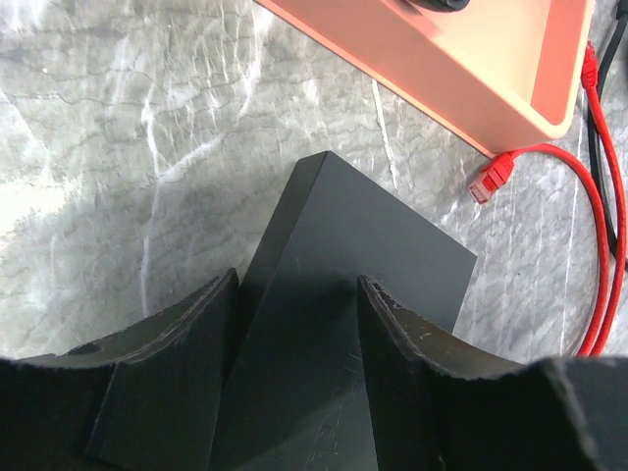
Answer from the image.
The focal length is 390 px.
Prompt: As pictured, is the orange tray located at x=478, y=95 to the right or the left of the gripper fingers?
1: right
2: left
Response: 1

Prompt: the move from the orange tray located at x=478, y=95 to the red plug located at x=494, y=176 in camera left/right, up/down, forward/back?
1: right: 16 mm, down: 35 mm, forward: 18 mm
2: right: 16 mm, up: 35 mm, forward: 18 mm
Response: 1

